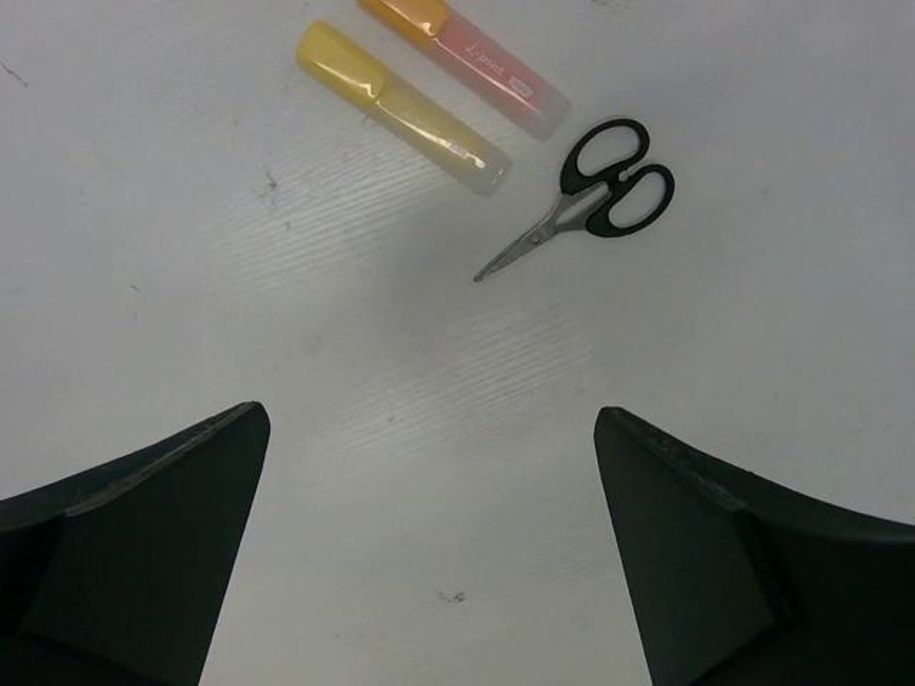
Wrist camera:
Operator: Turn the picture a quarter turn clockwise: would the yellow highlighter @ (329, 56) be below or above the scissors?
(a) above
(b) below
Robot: (a) above
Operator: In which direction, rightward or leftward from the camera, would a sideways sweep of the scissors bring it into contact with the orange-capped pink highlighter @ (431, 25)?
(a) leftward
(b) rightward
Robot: (a) leftward
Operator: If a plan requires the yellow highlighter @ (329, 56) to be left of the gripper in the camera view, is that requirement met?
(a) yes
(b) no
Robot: (a) yes
